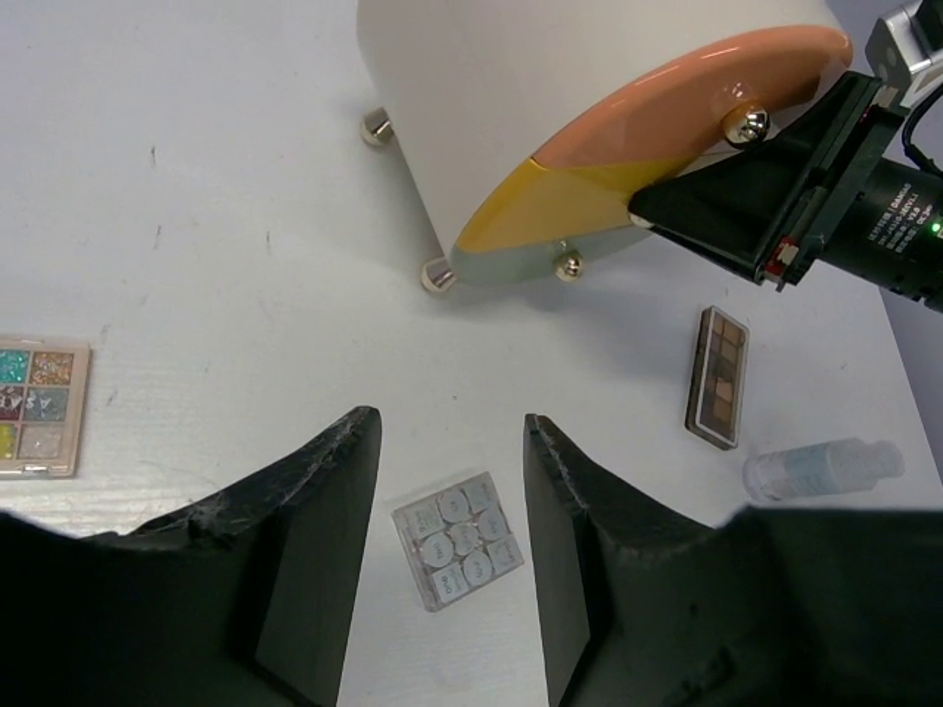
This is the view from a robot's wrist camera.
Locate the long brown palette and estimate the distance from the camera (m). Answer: column 718, row 373, 0.521 m
